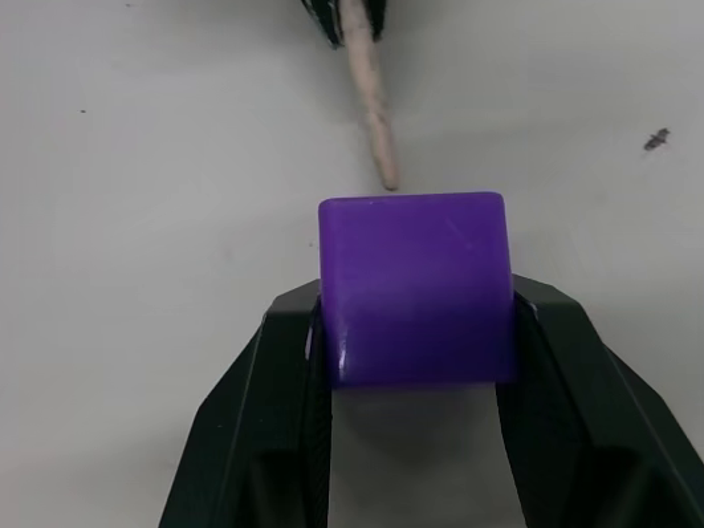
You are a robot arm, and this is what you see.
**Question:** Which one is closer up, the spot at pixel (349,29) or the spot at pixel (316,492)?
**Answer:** spot at pixel (316,492)

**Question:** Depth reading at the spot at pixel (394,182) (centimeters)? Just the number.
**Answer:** 9.9

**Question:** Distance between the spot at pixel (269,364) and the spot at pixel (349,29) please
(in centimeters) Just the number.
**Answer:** 6.0

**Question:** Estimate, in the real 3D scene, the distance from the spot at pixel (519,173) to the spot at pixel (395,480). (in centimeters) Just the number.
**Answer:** 6.3

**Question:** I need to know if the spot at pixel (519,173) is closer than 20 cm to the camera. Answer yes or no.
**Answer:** Yes

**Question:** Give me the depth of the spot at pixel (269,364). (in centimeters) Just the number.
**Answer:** 6.7

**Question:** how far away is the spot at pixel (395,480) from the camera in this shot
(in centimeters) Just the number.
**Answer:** 8.6

